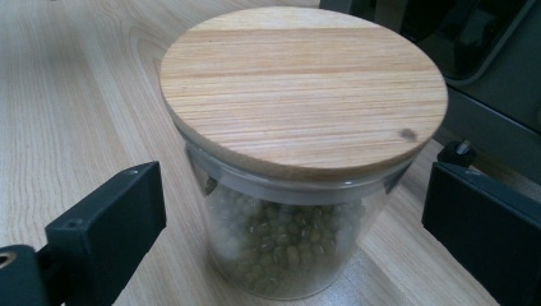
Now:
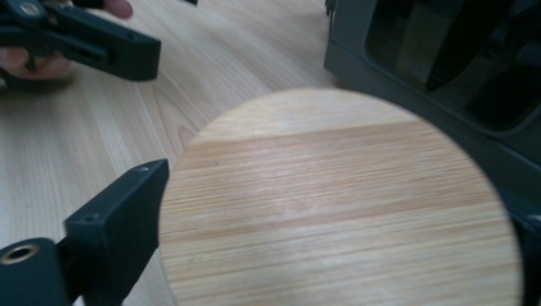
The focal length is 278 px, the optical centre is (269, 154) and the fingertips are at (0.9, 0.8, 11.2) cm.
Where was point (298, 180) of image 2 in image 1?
[277, 52]
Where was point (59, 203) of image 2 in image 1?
[58, 145]
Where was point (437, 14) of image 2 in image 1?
out of view
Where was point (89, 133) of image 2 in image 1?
[90, 91]
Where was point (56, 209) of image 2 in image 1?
[55, 150]
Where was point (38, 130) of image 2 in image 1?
[41, 87]
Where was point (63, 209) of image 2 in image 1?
[61, 150]
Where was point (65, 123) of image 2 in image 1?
[67, 81]
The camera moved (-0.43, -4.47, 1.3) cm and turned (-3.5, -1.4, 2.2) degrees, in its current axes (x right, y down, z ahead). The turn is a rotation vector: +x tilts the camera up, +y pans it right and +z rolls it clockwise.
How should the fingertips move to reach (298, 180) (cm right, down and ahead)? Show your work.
Same point in image 1: (277, 52)
Lens distortion: small
Without the rotation = (277, 52) rotated by (3.5, 1.4, -2.2) degrees = (280, 32)
Shift in y = 32 - 180 = -148 px
Pixels from centre = 32 - 154 = -122 px
Depth = (focal length × move down - pixels from centre × move ahead) / shift = (278 × (-4.47) - (-122) × 1.3) / (-148) = (-1242.66 - (-158.6)) / (-148) = -1084.06 / (-148) = 7.3 cm
Right of the camera = (x - centre x) × depth / focal length = (298 - 269) × 7.3 / 278 = 0.8 cm
Down from the camera = (y - centre y) × depth / focal length = (180 - 154) × 7.3 / 278 = 0.7 cm
Offset = (right, down, depth) - fingertips = (0.8, 0.7, 7.3) - (0.9, 0.8, 11.2) = (-0.1, -0.1, -3.9) cm
Is that point where the fingertips would close? maybe
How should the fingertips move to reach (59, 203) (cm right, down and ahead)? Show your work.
Same point in image 1: (58, 145)
Lens distortion: small
Without the rotation = (58, 145) rotated by (3.5, 1.4, -2.2) degrees = (67, 136)
Shift in y = 136 - 203 = -67 px
Pixels from centre = 136 - 154 = -18 px
Depth = (focal length × move down - pixels from centre × move ahead) / shift = (278 × (-4.47) - (-18) × 1.3) / (-67) = (-1242.66 - (-23.4)) / (-67) = -1219.26 / (-67) = 18.2 cm
Right of the camera ≈ -13.9 cm
Down from the camera ≈ 3.3 cm
Offset = (right, down, depth) - fingertips = (-13.9, 3.3, 18.2) - (0.9, 0.8, 11.2) = (-14.8, 2.5, 7.0) cm
Is that point where the fingertips would close? no
